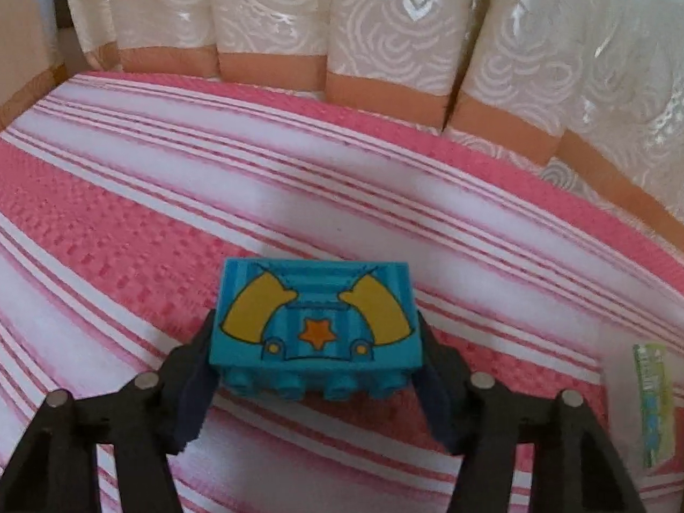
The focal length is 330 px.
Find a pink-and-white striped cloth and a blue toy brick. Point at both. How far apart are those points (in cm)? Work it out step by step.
Pink-and-white striped cloth: pixel (108, 253), depth ≈ 13.9 cm
Blue toy brick: pixel (316, 327), depth ≈ 9.5 cm
Difference across the image ≈ 10.4 cm
Depth difference = 13.9 - 9.5 = 4.4 cm
Distance = √(difference across the image² + depth difference²) = √(10.4² + 4.4²) = 11.3 cm
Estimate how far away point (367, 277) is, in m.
0.106
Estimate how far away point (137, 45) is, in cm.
24.5
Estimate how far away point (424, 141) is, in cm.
22.2
